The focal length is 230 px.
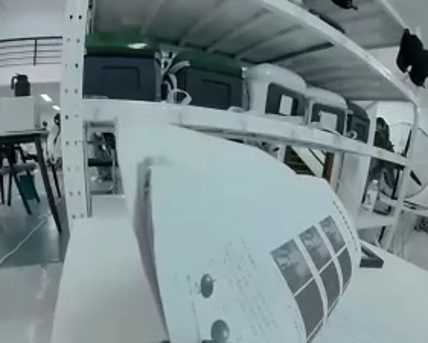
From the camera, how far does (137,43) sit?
27.60 inches

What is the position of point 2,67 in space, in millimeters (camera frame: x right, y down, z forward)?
(-4930, -2849, 4234)

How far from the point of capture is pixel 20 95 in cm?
146.1

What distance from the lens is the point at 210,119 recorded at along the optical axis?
0.641 m

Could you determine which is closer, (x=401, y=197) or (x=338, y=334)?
(x=338, y=334)

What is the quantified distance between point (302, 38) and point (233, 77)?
16.10 inches

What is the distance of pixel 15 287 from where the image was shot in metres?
0.842

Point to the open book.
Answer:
(261,245)

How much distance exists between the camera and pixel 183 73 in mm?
768

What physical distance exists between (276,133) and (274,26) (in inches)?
19.36

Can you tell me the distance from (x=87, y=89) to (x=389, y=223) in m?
1.851

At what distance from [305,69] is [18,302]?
6.812ft

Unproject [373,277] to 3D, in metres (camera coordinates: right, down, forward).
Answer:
(0.259, 0.153, 0.302)

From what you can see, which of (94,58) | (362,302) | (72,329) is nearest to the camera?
(72,329)

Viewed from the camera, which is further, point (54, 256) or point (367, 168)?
point (367, 168)

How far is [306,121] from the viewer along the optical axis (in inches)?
41.72

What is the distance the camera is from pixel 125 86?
70.2cm

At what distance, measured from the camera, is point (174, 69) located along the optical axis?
30.83 inches
